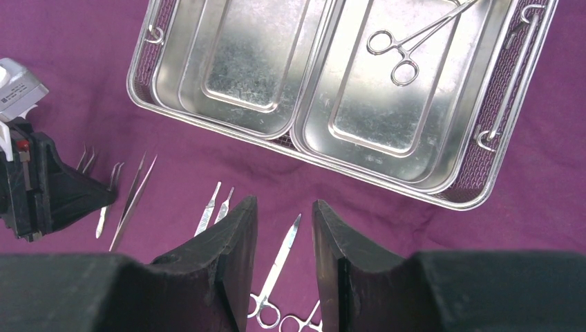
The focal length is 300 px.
How far must I push the gripper forward so the fingertips line up with the shiny two-compartment rectangular steel tray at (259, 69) in cm? No need to be exact. 22
Still short of the purple cloth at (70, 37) after the jaws advance 70 centimeters straight ahead? No
can u tell if the shiny two-compartment rectangular steel tray is left or right of gripper left
what's the side-to-side gap from the fingers to the purple cloth
[cm] No need to be exact. Positive means left. +28
